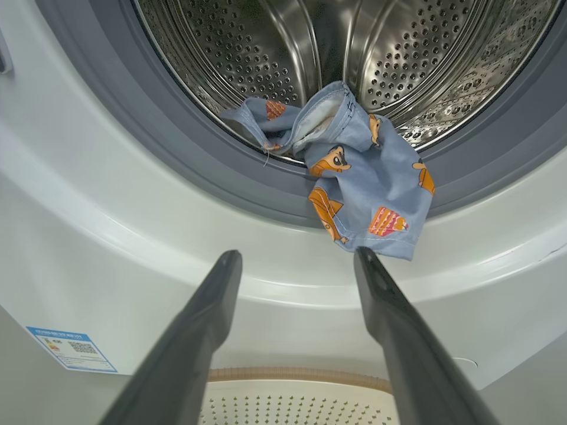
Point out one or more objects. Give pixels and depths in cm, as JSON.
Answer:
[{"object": "grey rubber gasket", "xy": [176, 147], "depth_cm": 18.3}, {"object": "perforated steel drum", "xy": [431, 58], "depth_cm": 44.1}]

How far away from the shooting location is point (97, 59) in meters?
0.150

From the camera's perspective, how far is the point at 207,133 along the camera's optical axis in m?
0.214

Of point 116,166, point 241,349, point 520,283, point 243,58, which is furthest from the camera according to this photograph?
point 243,58

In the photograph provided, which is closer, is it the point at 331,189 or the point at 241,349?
the point at 331,189

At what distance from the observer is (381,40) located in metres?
0.428

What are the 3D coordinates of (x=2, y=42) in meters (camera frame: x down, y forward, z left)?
(-0.085, 0.145, 0.141)

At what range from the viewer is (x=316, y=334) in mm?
294

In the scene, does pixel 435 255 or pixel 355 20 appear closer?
pixel 435 255

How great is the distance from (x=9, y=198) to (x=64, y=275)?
0.077 meters

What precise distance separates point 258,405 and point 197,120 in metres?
0.291

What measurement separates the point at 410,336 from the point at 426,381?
11 millimetres

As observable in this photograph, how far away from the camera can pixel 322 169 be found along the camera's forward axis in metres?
0.228

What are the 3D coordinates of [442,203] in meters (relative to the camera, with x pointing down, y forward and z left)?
(-0.006, 0.200, -0.113)

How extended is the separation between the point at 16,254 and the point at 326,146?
0.254 meters

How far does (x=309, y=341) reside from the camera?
303mm

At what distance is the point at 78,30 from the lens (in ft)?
0.462

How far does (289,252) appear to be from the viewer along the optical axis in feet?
0.792
